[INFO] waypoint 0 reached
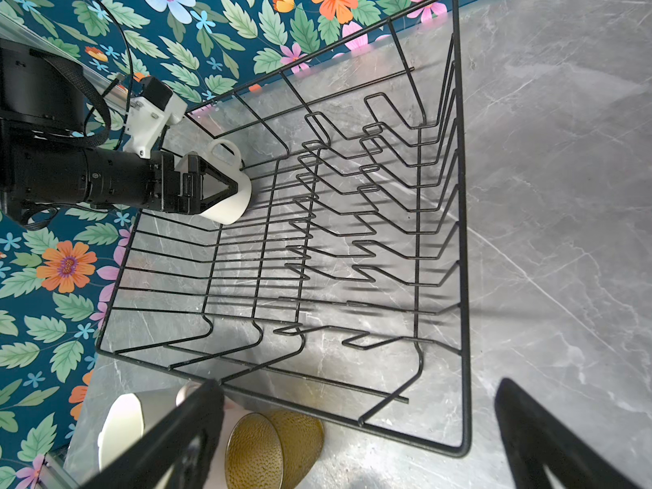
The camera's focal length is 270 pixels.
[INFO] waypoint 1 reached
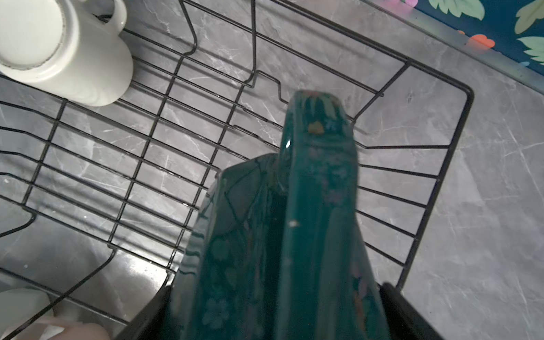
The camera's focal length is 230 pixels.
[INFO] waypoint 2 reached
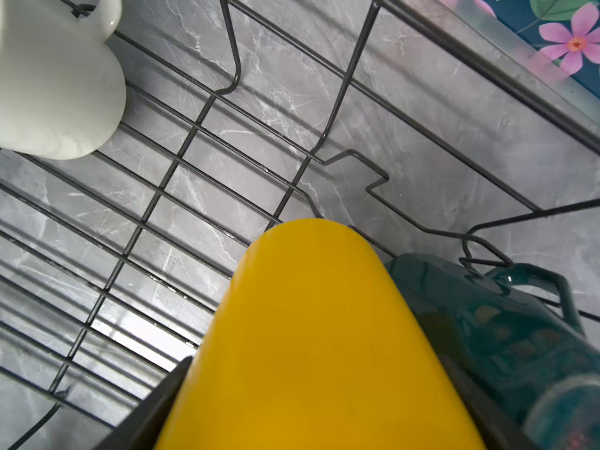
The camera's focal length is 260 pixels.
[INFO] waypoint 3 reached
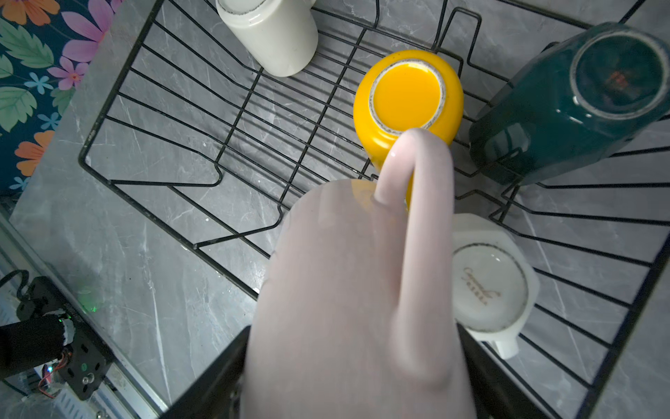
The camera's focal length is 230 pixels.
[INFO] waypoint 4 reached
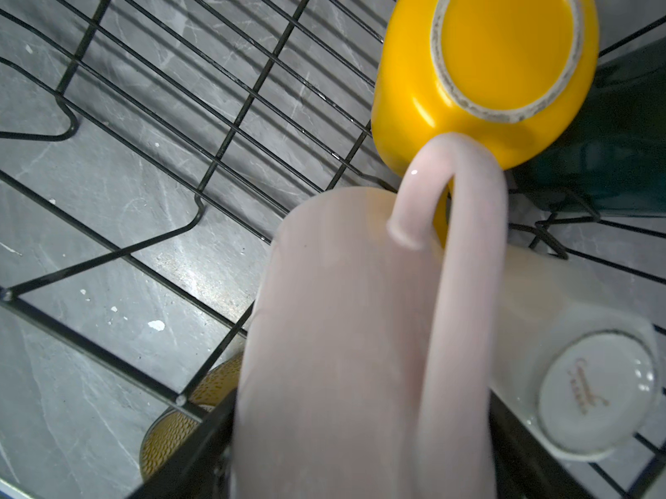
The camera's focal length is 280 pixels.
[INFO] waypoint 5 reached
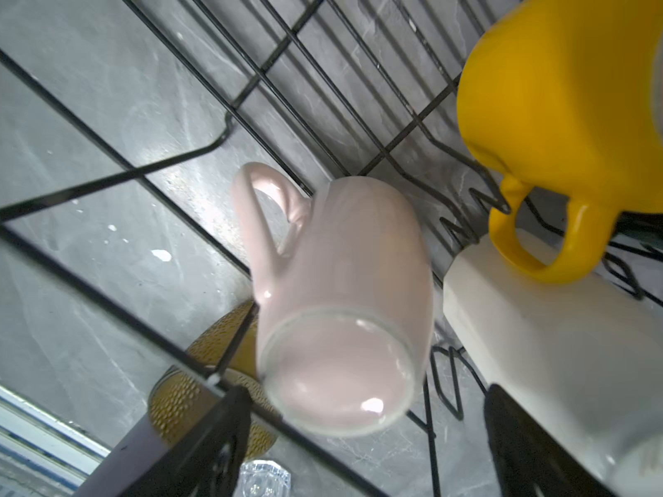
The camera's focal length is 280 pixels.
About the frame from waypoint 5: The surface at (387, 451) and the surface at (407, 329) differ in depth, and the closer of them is the surface at (407, 329).
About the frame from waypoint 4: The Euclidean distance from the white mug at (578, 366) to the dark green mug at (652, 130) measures 3.7 in.
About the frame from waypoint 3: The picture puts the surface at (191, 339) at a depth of 12.8 in.
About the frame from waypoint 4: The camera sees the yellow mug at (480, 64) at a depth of 3.6 in.
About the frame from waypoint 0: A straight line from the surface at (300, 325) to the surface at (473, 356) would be 7.7 in long.
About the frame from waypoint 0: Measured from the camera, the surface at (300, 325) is 13.7 in away.
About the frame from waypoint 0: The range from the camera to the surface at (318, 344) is 13.4 in.
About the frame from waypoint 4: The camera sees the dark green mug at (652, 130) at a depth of 4.0 in.
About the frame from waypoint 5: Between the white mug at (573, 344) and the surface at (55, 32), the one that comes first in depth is the white mug at (573, 344).
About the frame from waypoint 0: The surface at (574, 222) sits 8.9 in from the camera.
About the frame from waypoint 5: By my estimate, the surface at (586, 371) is 3.6 in from the camera.
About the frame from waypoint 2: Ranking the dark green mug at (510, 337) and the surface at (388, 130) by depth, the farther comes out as the surface at (388, 130).
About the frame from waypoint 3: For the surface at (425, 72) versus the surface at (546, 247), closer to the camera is the surface at (425, 72).
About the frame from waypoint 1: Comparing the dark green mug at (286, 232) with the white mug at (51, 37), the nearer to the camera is the dark green mug.
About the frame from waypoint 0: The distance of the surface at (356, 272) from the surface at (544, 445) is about 10.6 in.
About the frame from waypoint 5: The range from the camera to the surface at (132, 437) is 9.0 in.
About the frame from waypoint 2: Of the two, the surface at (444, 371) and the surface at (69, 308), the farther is the surface at (69, 308).
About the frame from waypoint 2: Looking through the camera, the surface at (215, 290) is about 8.3 in away.
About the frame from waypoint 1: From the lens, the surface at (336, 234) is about 2.5 in away.
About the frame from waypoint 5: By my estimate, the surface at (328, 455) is 4.9 in from the camera.
